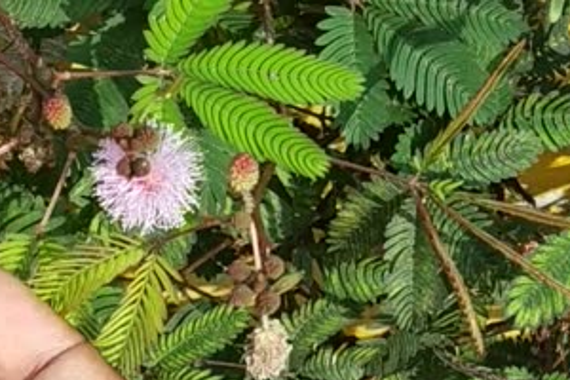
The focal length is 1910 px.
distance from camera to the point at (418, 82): 381 millimeters.
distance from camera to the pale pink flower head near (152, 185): 350 millimeters.
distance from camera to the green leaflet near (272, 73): 349 millimeters.
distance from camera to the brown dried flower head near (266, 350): 370 millimeters.
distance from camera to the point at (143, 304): 371 millimeters.
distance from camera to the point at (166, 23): 345 millimeters.
